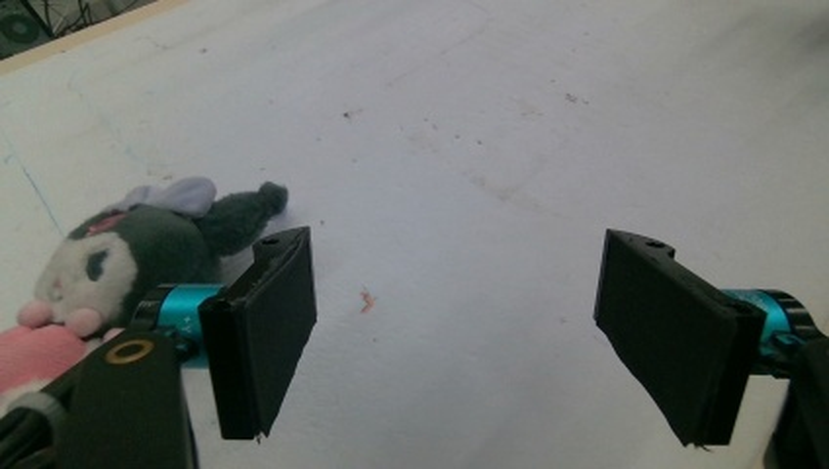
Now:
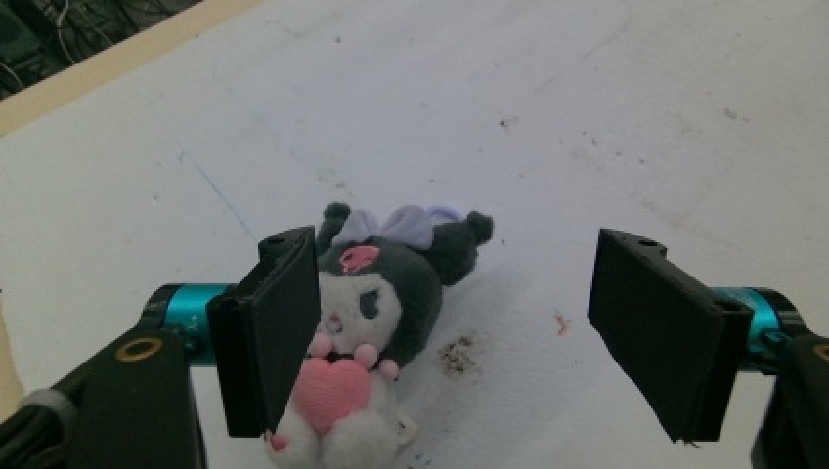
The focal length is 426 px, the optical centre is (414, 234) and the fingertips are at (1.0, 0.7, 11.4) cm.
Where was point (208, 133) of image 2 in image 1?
[44, 136]
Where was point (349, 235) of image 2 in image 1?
[115, 204]
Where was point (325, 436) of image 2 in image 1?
out of view
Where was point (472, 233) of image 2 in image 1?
[258, 202]
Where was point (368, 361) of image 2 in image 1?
[80, 327]
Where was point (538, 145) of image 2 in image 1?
[378, 132]
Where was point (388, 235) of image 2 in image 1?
[154, 202]
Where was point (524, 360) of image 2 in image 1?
[319, 340]
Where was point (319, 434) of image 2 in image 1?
out of view
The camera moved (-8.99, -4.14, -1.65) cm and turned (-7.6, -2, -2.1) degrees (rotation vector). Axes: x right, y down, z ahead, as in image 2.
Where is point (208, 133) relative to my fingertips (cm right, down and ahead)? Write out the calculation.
In image 1: (44, 136)
Lens distortion: small
With the camera's turn undone = (44, 136) rotated by (7.6, 2, 2.1) degrees = (59, 65)
Shift in x = 59 - 208 = -149 px
Pixels from centre = 59 - 414 = -355 px
Depth = (focal length * move right - pixels from centre * move ahead) / shift = (426 * (-8.99) - (-355) * (-1.65)) / (-149) = (-3829.74 - 585.75) / (-149) = -4415.49 / (-149) = 29.6 cm
Right of the camera = (x - centre x) * depth / focal length = (208 - 414) * 29.6 / 426 = -14.3 cm
Down from the camera = (y - centre y) * depth / focal length = (133 - 234) * 29.6 / 426 = -7.0 cm
Offset = (right, down, depth) - fingertips = (-14.3, -7.0, 29.6) - (1.0, 0.7, 11.4) = (-15.3, -7.7, 18.2) cm
If I closed now, would that point be between the fingertips? no
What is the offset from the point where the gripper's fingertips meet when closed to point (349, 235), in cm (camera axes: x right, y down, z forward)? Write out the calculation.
In image 1: (115, 204)
Lens distortion: small
With the camera's turn undone = (115, 204) rotated by (7.6, 2, 2.1) degrees = (133, 137)
Shift in x = 133 - 349 = -216 px
Pixels from centre = 133 - 414 = -281 px
Depth = (focal length * move right - pixels from centre * move ahead) / shift = (426 * (-8.99) - (-281) * (-1.65)) / (-216) = (-3829.74 - 463.65) / (-216) = -4293.39 / (-216) = 19.9 cm
Right of the camera = (x - centre x) * depth / focal length = (349 - 414) * 19.9 / 426 = -3.0 cm
Down from the camera = (y - centre y) * depth / focal length = (235 - 234) * 19.9 / 426 = 0.0 cm
Offset = (right, down, depth) - fingertips = (-3.0, 0.0, 19.9) - (1.0, 0.7, 11.4) = (-4.0, -0.7, 8.5) cm
If I closed now, would that point be between the fingertips? no
